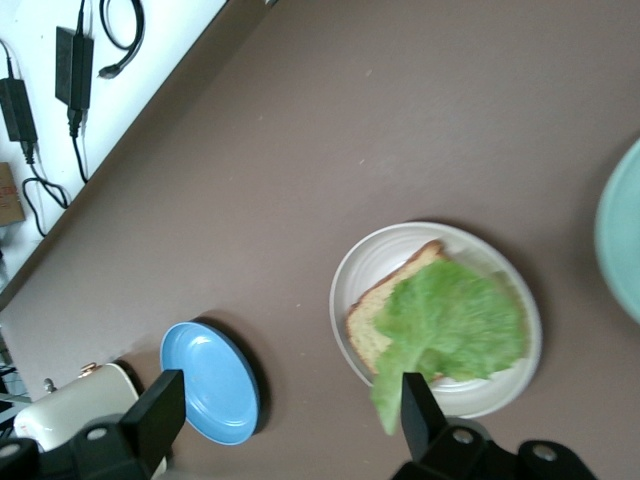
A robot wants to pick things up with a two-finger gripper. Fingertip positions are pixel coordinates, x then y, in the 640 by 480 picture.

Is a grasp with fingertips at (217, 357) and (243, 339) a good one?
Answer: Yes

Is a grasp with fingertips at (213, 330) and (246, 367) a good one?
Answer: No

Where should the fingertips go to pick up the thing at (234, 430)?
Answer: [[187, 380], [213, 367]]

